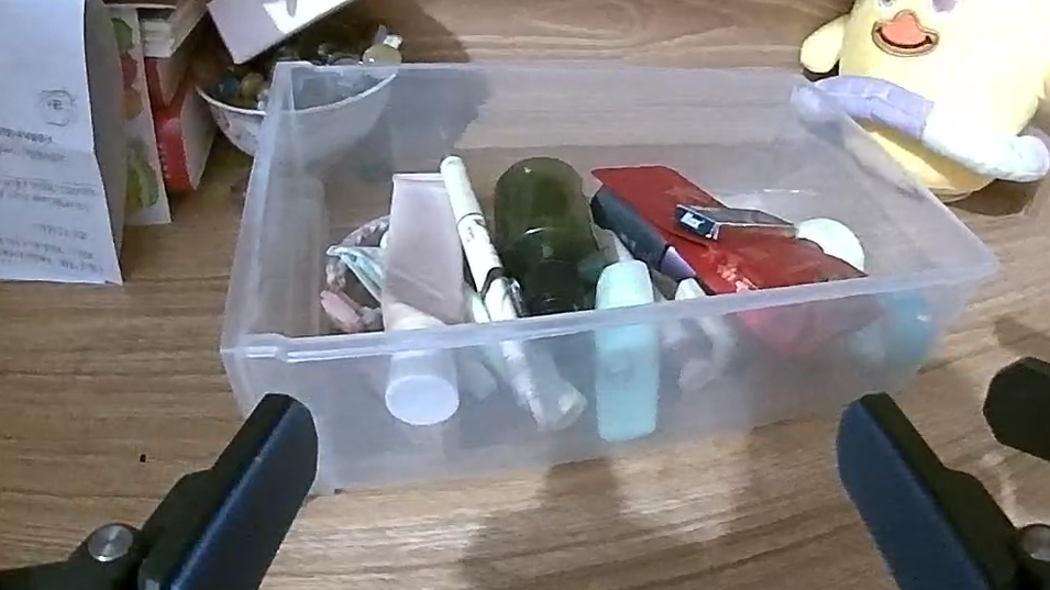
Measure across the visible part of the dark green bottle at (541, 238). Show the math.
True size ≈ 3.7 cm
Edges: (499, 250), (591, 224)
Apparent size = √((591 - 499)² + (250 - 224)²) = 96 px
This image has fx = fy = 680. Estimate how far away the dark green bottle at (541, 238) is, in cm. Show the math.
Depth = focal length × true size / apparent size = 680 × 3.7 / 96 = 26.2 cm
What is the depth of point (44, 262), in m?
0.236
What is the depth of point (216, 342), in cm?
23.6
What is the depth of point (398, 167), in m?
0.305
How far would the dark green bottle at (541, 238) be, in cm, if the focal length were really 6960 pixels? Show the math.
Depth = focal length × true size / apparent size = 6960 × 3.7 / 96 = 268.2 cm
